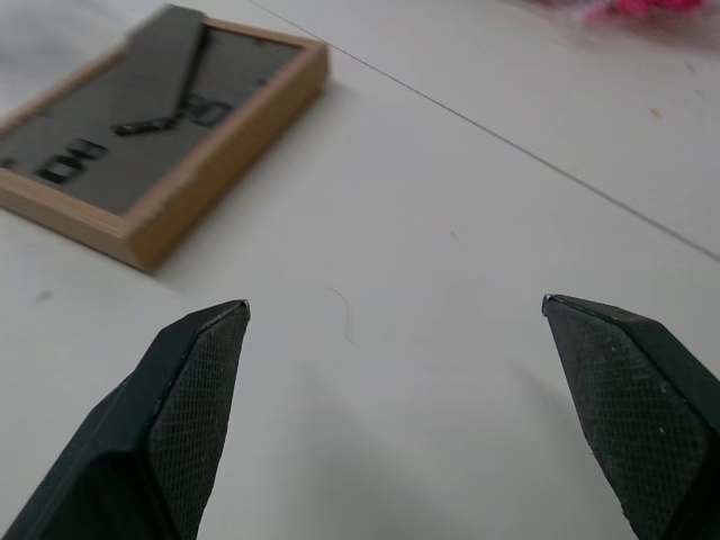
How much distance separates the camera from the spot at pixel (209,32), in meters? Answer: 0.27 m.
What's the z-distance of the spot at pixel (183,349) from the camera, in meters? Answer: 0.07 m.
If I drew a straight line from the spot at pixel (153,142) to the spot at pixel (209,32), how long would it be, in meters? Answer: 0.11 m.
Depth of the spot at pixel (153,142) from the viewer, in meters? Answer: 0.20 m.
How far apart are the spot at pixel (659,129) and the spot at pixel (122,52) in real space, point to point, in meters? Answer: 0.30 m.
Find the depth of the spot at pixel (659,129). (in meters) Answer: 0.22 m.
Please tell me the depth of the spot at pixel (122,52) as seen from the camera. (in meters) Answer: 0.25 m.
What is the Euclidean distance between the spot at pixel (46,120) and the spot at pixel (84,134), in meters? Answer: 0.03 m.
